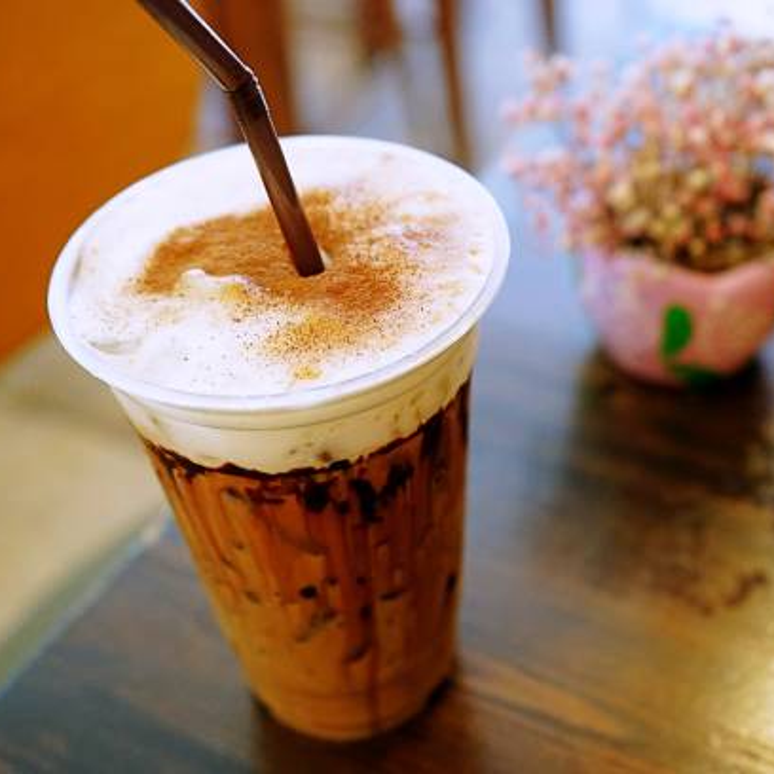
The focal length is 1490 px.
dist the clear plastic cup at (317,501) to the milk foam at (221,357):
3.9 centimeters
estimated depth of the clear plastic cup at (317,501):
32.9 centimeters
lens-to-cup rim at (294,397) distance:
30.5 centimeters
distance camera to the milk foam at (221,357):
32.0 centimeters
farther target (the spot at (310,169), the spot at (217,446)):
the spot at (310,169)
